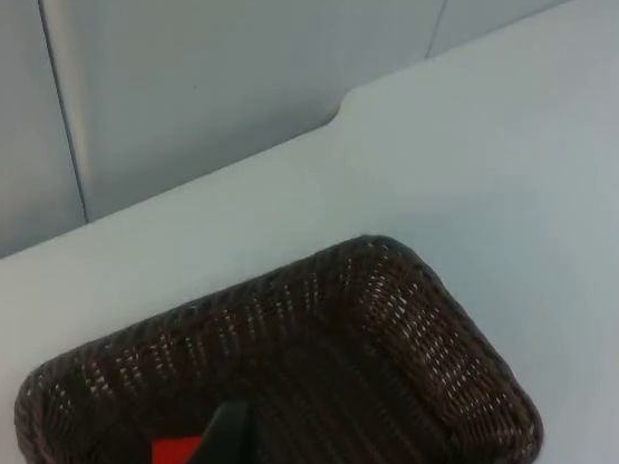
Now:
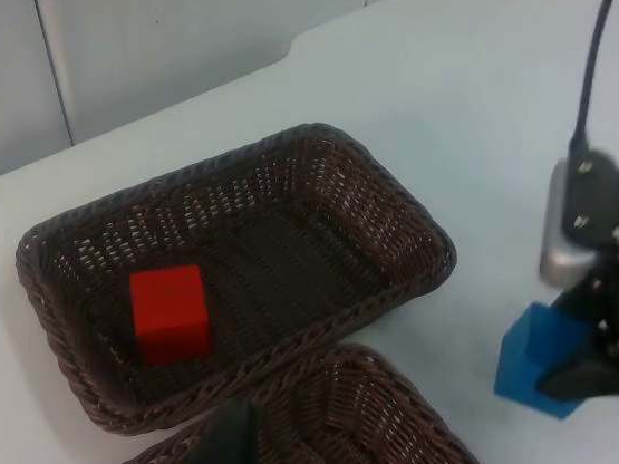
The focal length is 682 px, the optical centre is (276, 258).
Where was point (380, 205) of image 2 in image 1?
[449, 347]
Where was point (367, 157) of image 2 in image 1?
[436, 285]
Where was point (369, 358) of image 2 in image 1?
out of view
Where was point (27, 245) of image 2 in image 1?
[28, 392]
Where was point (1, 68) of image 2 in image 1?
[10, 144]
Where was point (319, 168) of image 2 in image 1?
[376, 287]
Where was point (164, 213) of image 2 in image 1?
[194, 343]
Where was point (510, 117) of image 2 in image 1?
[588, 215]
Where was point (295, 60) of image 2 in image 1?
[344, 125]
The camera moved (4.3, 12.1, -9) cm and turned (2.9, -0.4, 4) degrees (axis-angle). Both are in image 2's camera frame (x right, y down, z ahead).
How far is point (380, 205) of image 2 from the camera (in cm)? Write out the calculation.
Same point in image 1: (449, 347)
Lens distortion: small
Corrected for the turn = (449, 347) rotated by (-2.9, 0.4, -4) degrees = (462, 370)
Disparity in y = 370 - 205 = 165 px
Pixels from centre = 370 - 258 = 112 px
Depth = (focal length × move down - pixels from centre × move ahead) / disparity = (682 × 12.1 - 112 × (-9)) / 165 = (8252.2 - (-1008)) / 165 = 9260.2 / 165 = 56.1 cm
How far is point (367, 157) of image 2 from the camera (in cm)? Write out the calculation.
Same point in image 1: (436, 285)
Lens distortion: small
Corrected for the turn = (436, 285) rotated by (-2.9, 0.4, -4) degrees = (444, 308)
Disparity in y = 308 - 157 = 151 px
Pixels from centre = 308 - 258 = 50 px
Depth = (focal length × move down - pixels from centre × move ahead) / disparity = (682 × 12.1 - 50 × (-9)) / 151 = (8252.2 - (-450)) / 151 = 8702.2 / 151 = 57.6 cm
